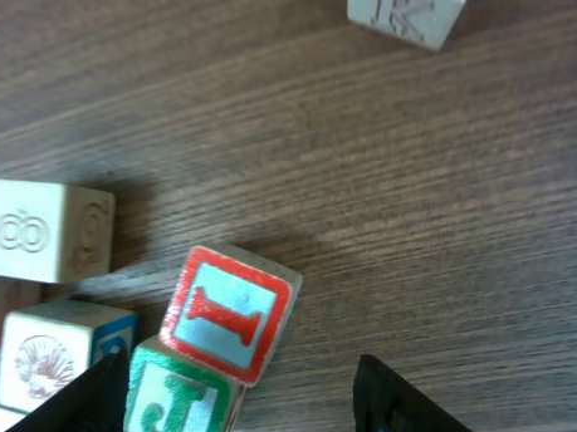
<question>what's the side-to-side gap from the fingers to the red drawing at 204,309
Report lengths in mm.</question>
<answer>10 millimeters left.</answer>
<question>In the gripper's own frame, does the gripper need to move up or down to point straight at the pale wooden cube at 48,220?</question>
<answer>Up.</answer>
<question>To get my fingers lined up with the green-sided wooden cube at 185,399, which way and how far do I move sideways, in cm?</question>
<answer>1.5 centimeters left.</answer>
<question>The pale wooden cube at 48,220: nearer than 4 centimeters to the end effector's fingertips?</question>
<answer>No.</answer>
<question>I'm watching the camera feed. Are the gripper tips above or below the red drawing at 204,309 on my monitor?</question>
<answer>Below.</answer>
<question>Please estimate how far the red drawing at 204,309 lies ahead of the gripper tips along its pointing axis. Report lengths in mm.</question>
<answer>19 millimeters.</answer>
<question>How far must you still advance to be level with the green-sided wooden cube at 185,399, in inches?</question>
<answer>0.3 inches.</answer>
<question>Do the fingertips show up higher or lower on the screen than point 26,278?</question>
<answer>Lower.</answer>
